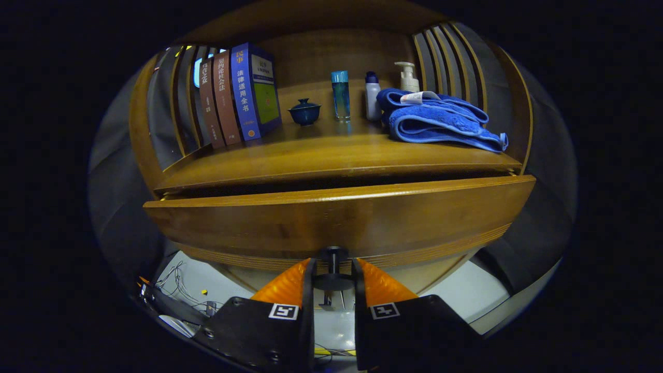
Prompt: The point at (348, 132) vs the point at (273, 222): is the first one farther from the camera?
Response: Yes.

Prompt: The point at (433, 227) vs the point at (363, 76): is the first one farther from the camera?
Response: No.

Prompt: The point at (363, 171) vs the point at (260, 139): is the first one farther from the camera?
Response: No.

